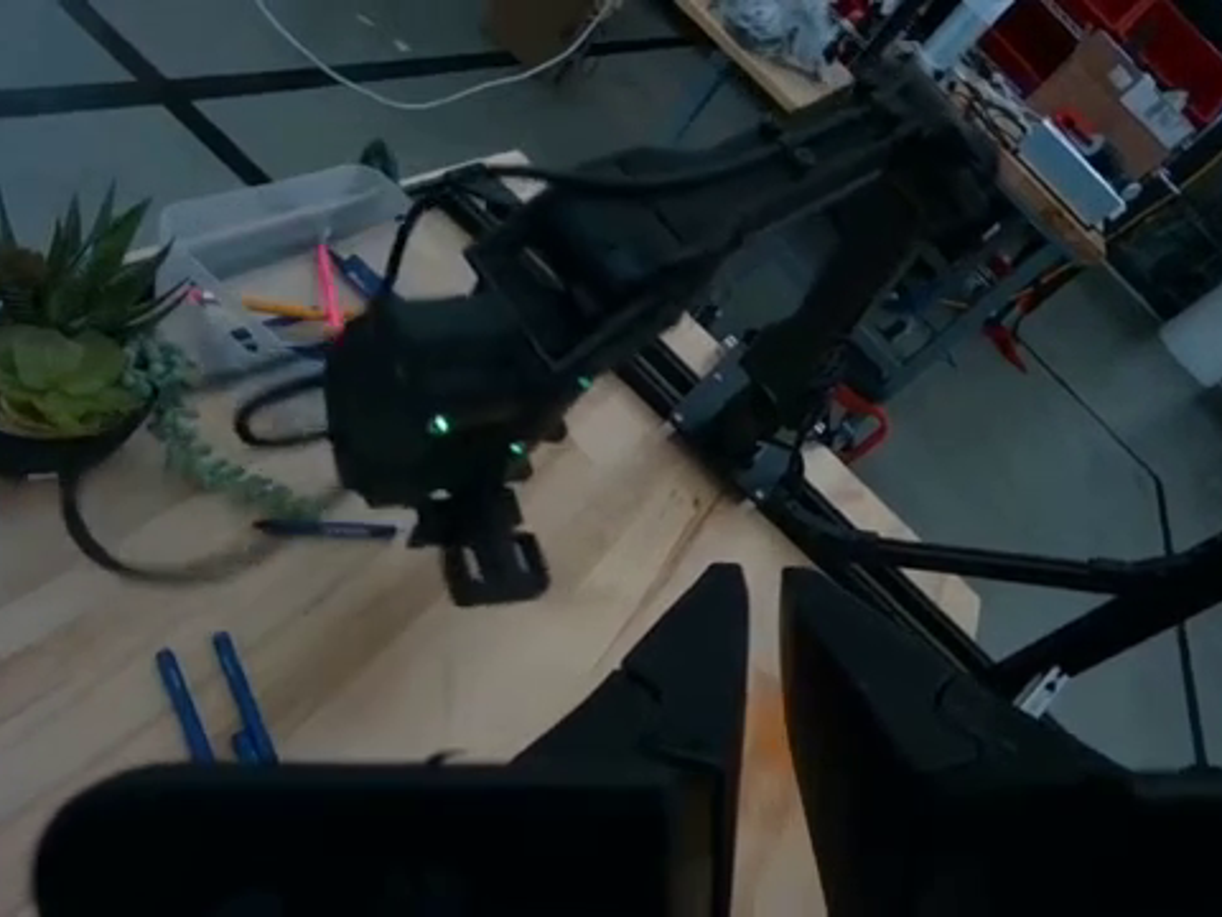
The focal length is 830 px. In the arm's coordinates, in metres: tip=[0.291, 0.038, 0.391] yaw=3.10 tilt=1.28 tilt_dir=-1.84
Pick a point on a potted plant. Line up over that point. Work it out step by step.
Potted plant: pixel (31, 393)
Spot straight below the gripper: below the image
Gap right in the image ≈ -0.175 m
Gap up in the image ≈ 0.244 m
Image right, in the arm's axes = (cos(yaw), sin(yaw)) = (cos(3.10), sin(3.10)) = (-0.999, 0.042)
Image up, in the arm's axes = (-sin(yaw), cos(yaw)) = (-0.042, -0.999)
Move = gap right × image right + gap up × image up = -0.175 × (-0.999, 0.042) + 0.244 × (-0.042, -0.999) = (0.165, -0.251) m
Goal = tip + move = (0.291, 0.038) + (0.165, -0.251) = (0.456, -0.213) m
Length of the move = √(0.165² + (-0.251)²) = 0.300 m
Lined up already (within 0.02 m)? 0.300 ≥ 0.02, so no
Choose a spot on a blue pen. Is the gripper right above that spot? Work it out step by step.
Blue pen: pixel (240, 689)
Spot straight below the gripper: below the image
Gap right in the image ≈ -0.029 m
Gap up in the image ≈ 0.181 m
Image right, in the arm's axes = (cos(yaw), sin(yaw)) = (cos(3.10), sin(3.10)) = (-0.999, 0.042)
Image up, in the arm's axes = (-sin(yaw), cos(yaw)) = (-0.042, -0.999)
Move = gap right × image right + gap up × image up = -0.029 × (-0.999, 0.042) + 0.181 × (-0.042, -0.999) = (0.021, -0.182) m
Goal = tip + move = (0.291, 0.038) + (0.021, -0.182) = (0.312, -0.144) m
Length of the move = √(0.021² + (-0.182)²) = 0.183 m
Lined up (within 0.02 m)? 0.183 ≥ 0.02, so no
